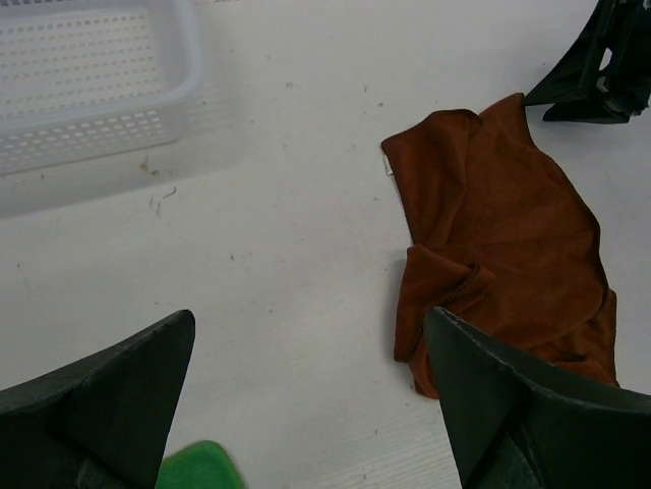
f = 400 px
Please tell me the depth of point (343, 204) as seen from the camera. 0.411 metres
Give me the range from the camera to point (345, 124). 0.446 metres
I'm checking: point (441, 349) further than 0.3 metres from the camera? no
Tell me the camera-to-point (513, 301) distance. 0.391 metres
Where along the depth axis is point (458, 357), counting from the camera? 0.113 metres
